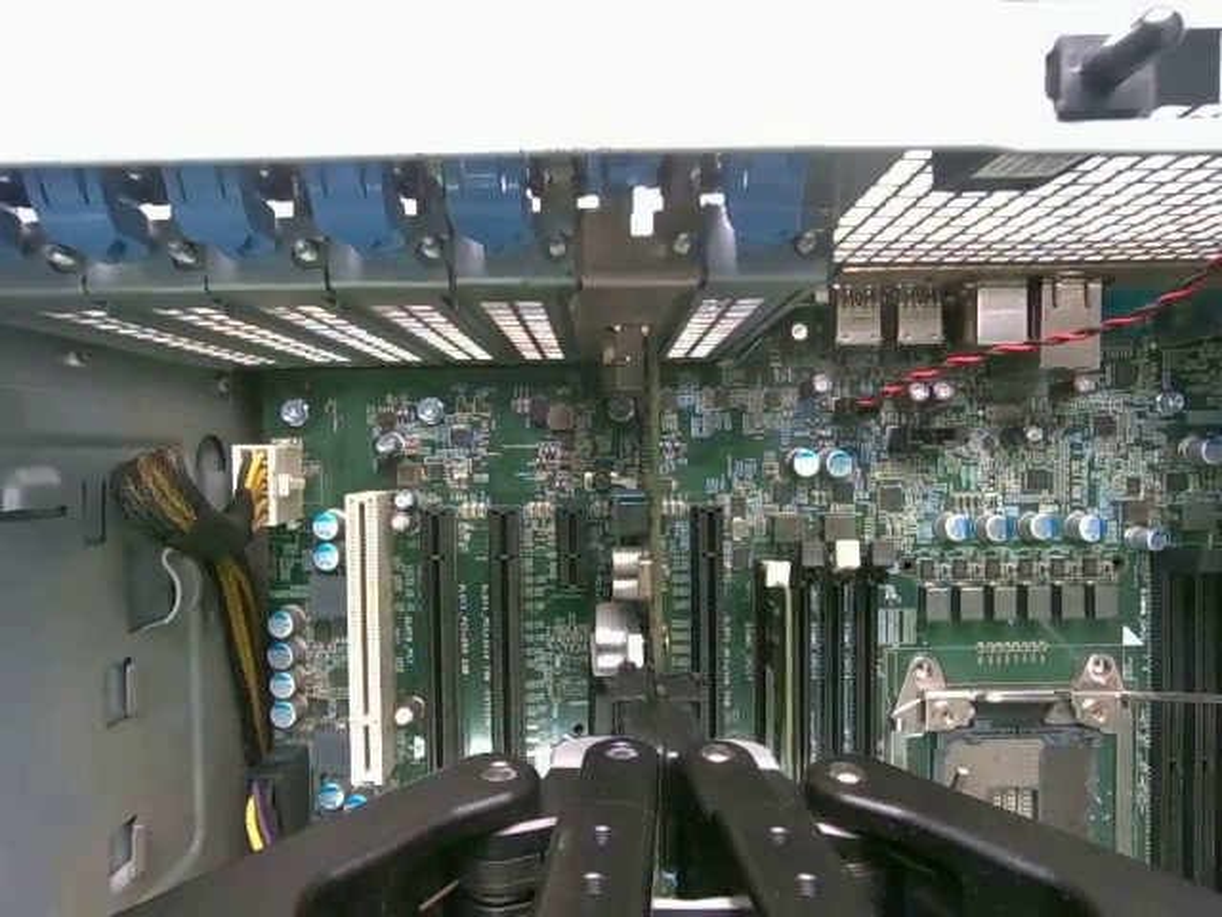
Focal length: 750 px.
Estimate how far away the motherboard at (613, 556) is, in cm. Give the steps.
Actual size ≈ 27.5 cm
Edges: (271, 539), (1154, 584)
Apparent size = sqrt((1154 - 271)^2 + (584 - 539)^2) = 884 px
Depth = focal length * actual size / apparent size = 750 * 27.5 / 884 = 23.3 cm
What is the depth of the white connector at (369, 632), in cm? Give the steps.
Actual size ≈ 8.6 cm
Edges: (367, 491), (373, 784)
Apparent size = sqrt((373 - 367)^2 + (784 - 491)^2) = 293 px
Depth = focal length * actual size / apparent size = 750 * 8.6 / 293 = 22.0 cm
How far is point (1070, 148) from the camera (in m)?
0.083
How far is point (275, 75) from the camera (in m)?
0.081
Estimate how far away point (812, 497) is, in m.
0.232
